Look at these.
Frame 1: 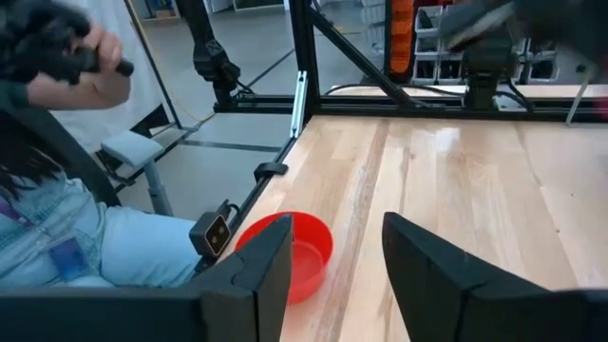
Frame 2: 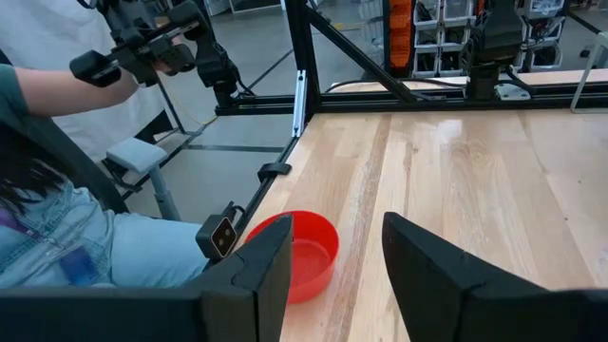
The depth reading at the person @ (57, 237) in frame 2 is 64.4 cm.
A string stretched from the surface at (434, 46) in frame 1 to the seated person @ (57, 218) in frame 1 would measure 220.6 cm.
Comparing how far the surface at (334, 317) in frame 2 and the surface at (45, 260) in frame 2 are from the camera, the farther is the surface at (45, 260) in frame 2.
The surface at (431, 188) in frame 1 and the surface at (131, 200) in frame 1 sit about 198.9 cm from each other.
